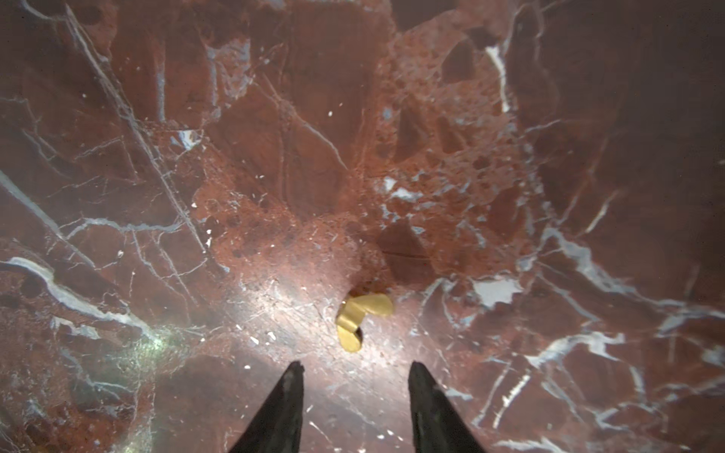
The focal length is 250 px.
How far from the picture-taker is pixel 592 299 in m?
0.118

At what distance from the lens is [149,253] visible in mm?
148

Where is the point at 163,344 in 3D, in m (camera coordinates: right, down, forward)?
(-0.117, 0.067, 0.156)

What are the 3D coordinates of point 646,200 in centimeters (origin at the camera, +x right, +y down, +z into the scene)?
(12.6, -1.1, 11.0)

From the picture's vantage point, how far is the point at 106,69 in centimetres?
13.6

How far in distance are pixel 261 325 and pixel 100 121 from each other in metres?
0.138

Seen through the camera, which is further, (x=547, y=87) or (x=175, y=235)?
(x=175, y=235)

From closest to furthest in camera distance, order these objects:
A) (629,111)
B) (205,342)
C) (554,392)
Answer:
(629,111)
(554,392)
(205,342)

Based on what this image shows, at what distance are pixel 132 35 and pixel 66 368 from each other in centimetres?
20.0

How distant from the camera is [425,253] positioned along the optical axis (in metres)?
0.126

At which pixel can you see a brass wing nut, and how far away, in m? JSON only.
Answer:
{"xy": [350, 312], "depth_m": 0.123}

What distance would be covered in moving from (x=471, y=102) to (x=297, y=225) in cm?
9.9

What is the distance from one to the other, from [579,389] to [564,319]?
1.36 inches

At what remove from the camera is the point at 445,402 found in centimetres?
7.3

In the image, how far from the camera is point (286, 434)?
72 millimetres

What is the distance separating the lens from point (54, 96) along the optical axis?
0.143m

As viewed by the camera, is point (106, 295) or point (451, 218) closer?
point (451, 218)

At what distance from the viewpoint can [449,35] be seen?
4.39 inches
